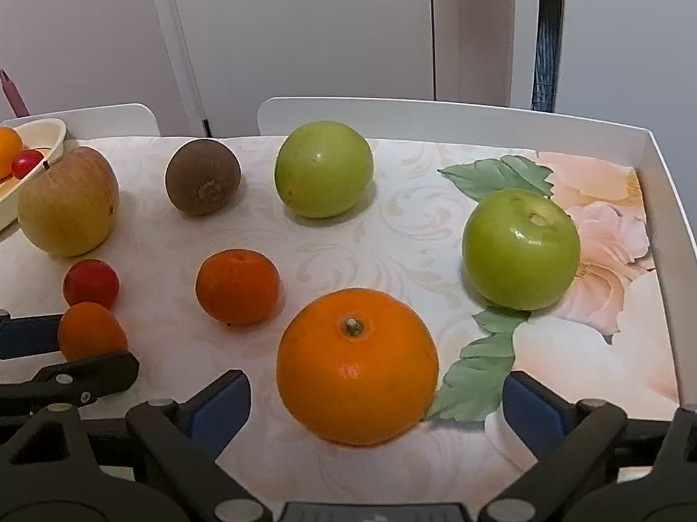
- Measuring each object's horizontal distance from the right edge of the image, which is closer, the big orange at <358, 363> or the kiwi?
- The big orange.
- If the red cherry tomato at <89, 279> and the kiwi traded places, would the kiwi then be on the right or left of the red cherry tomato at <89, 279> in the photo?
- Left.
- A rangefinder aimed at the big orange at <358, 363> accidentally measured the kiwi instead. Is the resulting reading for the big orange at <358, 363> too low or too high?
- Too high.
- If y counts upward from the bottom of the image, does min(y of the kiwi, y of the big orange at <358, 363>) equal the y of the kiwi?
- No.
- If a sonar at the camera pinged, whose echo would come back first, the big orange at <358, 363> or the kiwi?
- The big orange.
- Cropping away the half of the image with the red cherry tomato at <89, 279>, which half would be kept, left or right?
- Right.
